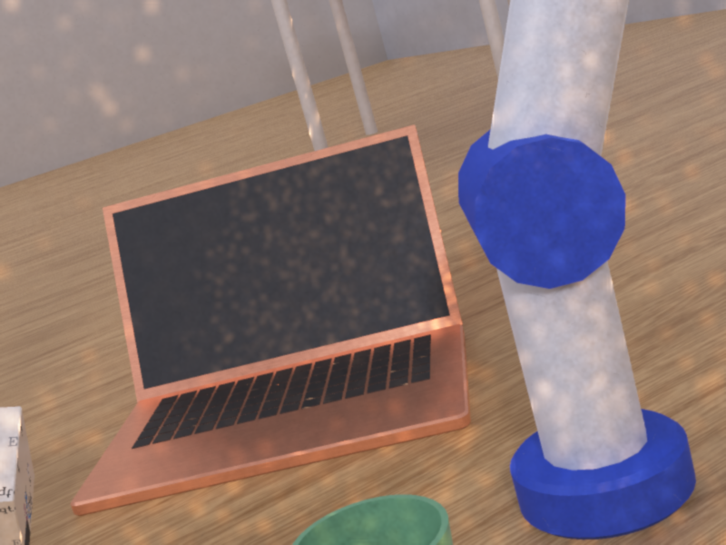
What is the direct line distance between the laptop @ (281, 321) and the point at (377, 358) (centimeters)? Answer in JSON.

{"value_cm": 11.5}

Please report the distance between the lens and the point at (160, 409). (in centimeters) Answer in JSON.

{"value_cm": 103.0}

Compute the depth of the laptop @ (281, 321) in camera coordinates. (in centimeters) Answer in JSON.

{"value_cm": 106.2}

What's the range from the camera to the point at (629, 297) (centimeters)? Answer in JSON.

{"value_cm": 101.2}

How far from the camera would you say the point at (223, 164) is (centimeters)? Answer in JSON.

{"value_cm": 271.5}

